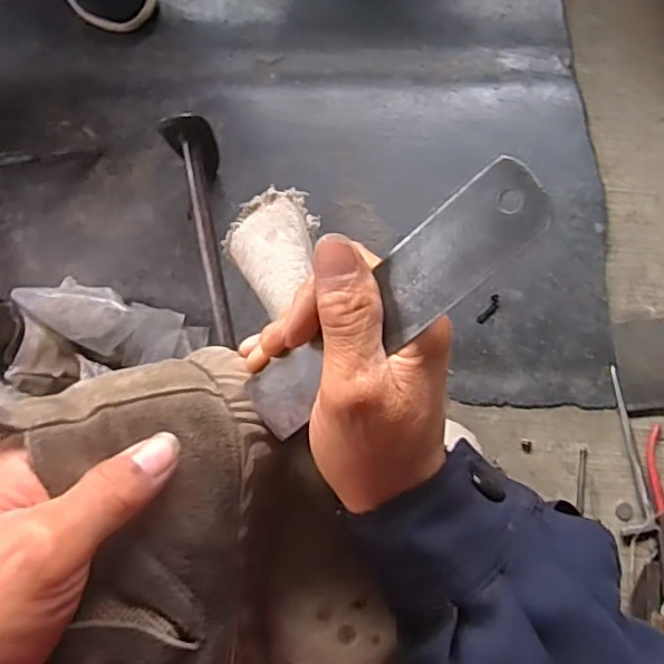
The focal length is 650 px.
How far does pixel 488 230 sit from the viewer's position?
0.780ft

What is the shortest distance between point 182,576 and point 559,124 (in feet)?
2.41

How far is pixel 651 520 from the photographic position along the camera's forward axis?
2.294ft

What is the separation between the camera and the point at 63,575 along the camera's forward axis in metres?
0.24

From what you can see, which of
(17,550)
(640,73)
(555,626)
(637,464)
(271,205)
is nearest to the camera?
(17,550)

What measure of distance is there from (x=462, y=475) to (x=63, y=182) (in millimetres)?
713

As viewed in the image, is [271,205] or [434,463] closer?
[434,463]

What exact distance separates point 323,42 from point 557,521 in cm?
75.0

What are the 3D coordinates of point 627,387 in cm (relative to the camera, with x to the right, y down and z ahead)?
(35.2, 6.5, 73.8)

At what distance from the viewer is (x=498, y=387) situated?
30.14 inches

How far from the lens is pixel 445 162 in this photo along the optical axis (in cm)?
82.6

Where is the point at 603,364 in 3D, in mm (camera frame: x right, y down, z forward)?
(329, 38, 753)

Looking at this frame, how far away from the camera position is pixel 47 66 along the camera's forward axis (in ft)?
2.86

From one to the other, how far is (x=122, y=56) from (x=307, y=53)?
24.0 cm

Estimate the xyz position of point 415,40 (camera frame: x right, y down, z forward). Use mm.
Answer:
(117, -395, 852)

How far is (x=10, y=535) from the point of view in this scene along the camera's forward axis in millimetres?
239

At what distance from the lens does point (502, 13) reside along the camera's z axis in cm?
84.0

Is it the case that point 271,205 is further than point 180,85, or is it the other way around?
point 180,85

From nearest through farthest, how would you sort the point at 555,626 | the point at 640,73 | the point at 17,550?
1. the point at 17,550
2. the point at 555,626
3. the point at 640,73

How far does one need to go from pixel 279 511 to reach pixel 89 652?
0.09 meters

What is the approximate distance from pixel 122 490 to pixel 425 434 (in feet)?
0.39

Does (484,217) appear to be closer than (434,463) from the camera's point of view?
Yes

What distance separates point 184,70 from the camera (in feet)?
2.85
